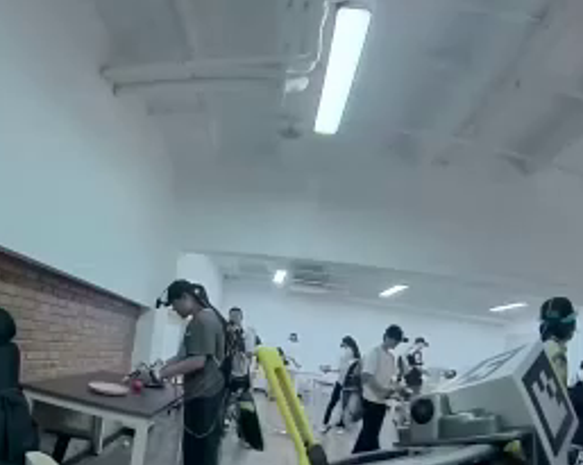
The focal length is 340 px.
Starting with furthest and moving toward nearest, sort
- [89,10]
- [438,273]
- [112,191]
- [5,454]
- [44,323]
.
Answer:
[438,273] > [112,191] > [89,10] > [44,323] > [5,454]

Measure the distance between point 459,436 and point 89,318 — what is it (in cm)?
256.9

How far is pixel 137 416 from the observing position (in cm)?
132.3

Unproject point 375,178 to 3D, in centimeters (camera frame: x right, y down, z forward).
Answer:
(88.1, -57.6, 384.5)

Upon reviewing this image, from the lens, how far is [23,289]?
4.563 ft

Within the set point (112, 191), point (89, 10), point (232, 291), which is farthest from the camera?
point (232, 291)

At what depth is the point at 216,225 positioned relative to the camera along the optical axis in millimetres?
3589

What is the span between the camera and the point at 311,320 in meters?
4.82

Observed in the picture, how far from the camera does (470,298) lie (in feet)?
16.41

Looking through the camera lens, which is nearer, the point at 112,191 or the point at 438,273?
the point at 112,191

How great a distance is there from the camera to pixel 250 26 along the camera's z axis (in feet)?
7.45

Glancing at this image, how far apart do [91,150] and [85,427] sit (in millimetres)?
2081

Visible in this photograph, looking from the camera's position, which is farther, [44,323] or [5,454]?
[44,323]

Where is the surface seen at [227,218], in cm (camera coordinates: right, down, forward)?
(-64.7, -15.4, 361.4)

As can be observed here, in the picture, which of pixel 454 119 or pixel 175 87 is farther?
pixel 454 119

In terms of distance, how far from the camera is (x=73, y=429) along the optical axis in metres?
1.10

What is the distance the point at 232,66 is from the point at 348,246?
2126 mm

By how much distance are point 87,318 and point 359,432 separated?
326.6 cm

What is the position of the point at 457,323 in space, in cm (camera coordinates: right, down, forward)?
(245.1, 119.2, 498.7)

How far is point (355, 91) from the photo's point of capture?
306.9cm

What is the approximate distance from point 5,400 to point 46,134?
1292 mm

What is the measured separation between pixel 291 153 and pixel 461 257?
81.11 inches

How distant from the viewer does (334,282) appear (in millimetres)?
4934
